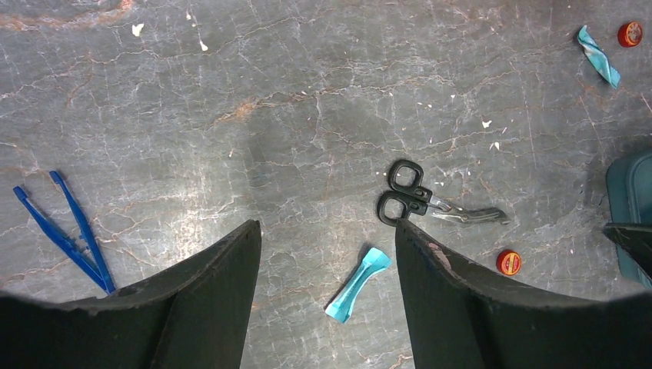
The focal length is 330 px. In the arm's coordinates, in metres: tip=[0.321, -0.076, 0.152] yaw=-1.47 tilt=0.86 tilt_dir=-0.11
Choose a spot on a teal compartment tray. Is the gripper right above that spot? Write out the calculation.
Teal compartment tray: at (630, 169)
Where the gripper would land: (289, 199)
Error right in the picture ≈ 0.372 m
Error up in the picture ≈ 0.026 m
Picture right, in the arm's axes = (cos(yaw), sin(yaw)) = (cos(-1.47), sin(-1.47)) = (0.101, -0.995)
Picture up, in the arm's axes = (-sin(yaw), cos(yaw)) = (0.995, 0.101)
Move = error right * picture right + error up * picture up = 0.372 * (0.101, -0.995) + 0.026 * (0.995, 0.101) = (0.063, -0.368) m
Target = tip + move = (0.321, -0.076) + (0.063, -0.368) = (0.384, -0.444) m
Distance to move = sqrt(0.063^2 + (-0.368)^2) = 0.373 m
Lined up (within 0.02 m)? 0.373 >= 0.02, so no
